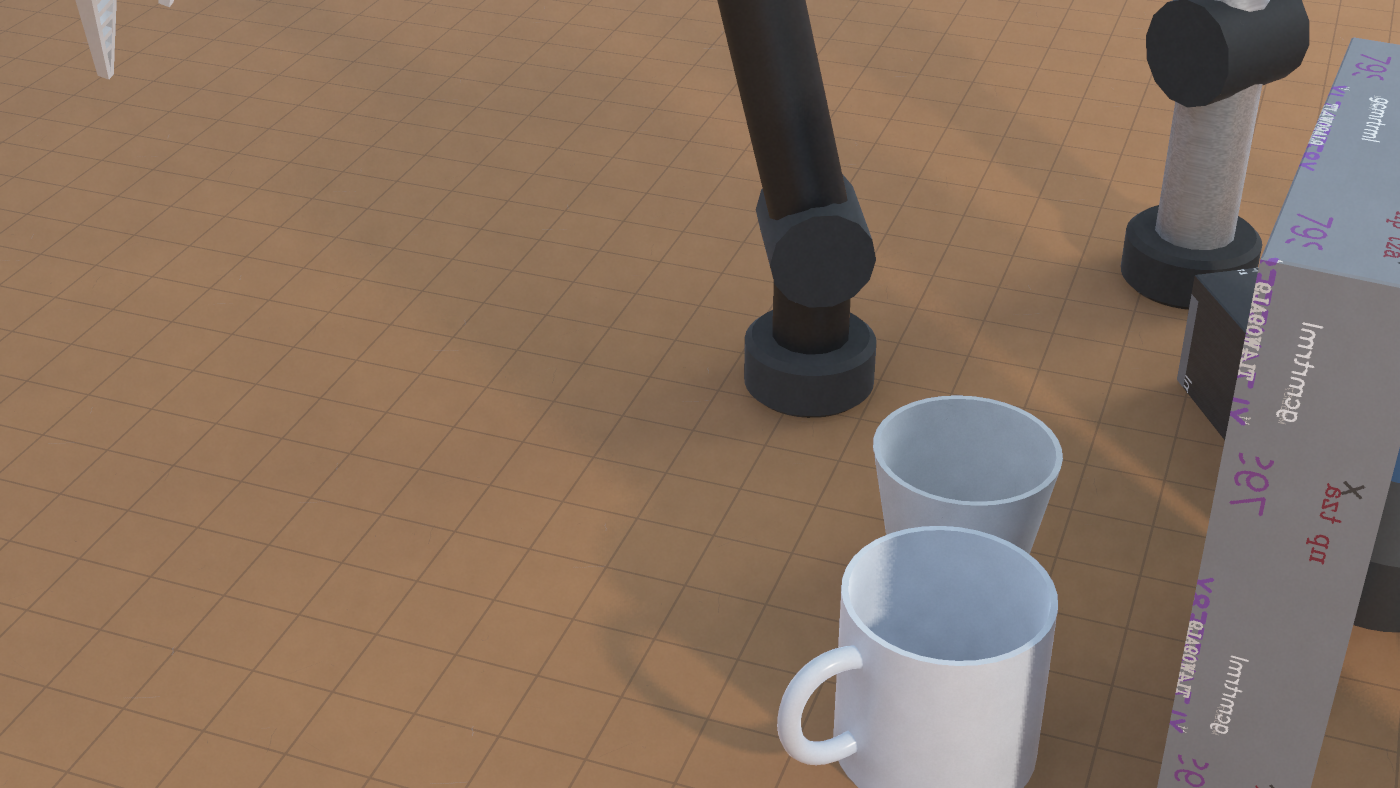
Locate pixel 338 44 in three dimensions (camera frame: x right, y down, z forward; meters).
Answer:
(-0.290, -0.281, 1.473)

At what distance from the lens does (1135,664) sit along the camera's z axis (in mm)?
868

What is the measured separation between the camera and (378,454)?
1.009 metres

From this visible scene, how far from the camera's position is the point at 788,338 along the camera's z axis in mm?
1027

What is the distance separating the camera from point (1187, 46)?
1.055m

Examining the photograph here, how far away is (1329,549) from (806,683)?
0.735ft

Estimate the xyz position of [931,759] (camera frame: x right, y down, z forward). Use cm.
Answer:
(9.7, 15.3, 76.9)

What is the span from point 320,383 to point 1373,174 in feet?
2.075

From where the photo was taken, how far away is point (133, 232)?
3.992ft

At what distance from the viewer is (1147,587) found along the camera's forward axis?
0.914 m

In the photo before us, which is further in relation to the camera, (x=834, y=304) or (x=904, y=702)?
(x=834, y=304)

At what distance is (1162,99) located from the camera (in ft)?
4.547

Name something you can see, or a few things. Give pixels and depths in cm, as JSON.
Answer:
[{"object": "cup", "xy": [966, 467], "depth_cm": 92.8}]

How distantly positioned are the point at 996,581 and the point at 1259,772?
159 millimetres

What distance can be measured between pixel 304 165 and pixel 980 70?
524 mm

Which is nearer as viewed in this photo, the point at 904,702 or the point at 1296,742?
the point at 1296,742

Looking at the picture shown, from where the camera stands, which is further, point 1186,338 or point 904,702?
point 1186,338

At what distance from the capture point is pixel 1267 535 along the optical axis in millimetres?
635
